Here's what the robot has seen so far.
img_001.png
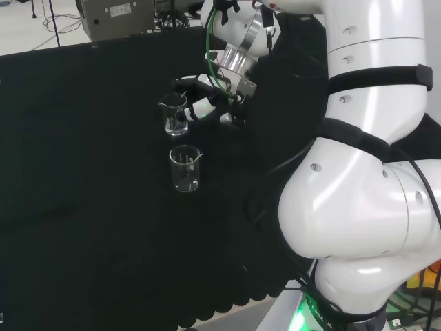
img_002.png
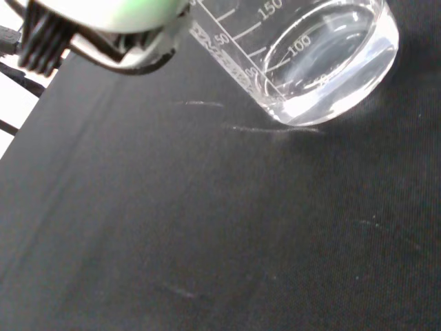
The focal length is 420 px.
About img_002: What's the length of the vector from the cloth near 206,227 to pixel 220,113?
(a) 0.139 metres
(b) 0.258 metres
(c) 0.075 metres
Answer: c
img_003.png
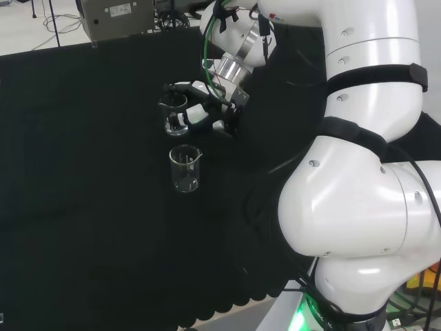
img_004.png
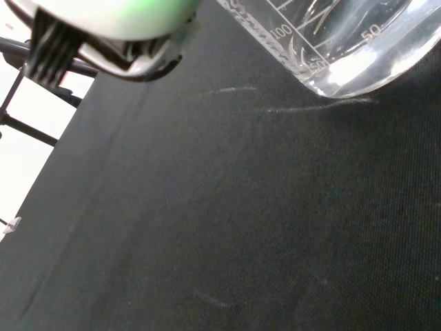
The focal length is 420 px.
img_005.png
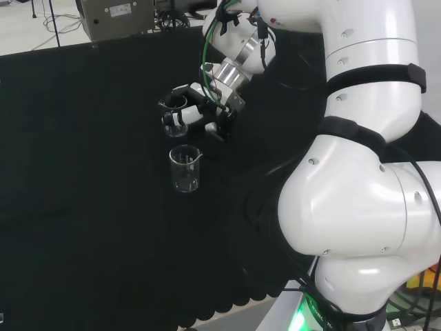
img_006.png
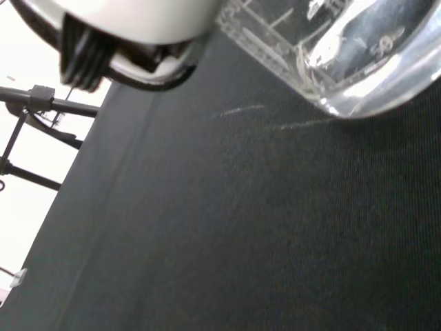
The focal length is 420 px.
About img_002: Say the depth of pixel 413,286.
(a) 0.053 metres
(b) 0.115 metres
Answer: b
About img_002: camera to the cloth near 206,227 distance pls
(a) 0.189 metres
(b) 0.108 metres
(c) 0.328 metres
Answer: a
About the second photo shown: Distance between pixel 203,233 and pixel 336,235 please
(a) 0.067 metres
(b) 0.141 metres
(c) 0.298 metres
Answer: a
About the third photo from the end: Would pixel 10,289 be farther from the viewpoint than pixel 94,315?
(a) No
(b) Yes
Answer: b
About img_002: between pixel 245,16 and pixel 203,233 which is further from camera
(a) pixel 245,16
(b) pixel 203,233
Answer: b
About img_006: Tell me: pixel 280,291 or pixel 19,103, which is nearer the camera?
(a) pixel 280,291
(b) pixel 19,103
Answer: a
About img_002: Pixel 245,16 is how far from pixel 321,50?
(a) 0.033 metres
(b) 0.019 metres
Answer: a
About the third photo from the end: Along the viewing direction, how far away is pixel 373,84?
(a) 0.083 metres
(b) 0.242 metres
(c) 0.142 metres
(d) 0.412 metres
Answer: c
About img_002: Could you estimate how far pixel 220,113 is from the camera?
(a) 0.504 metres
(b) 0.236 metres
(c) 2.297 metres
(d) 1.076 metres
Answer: b
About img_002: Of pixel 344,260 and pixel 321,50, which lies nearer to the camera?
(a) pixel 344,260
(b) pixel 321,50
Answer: a
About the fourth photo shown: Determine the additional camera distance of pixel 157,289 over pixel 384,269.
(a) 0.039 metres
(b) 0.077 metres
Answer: b
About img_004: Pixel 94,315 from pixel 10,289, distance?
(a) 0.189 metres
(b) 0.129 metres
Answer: a
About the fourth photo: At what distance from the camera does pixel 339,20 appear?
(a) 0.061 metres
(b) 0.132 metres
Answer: b
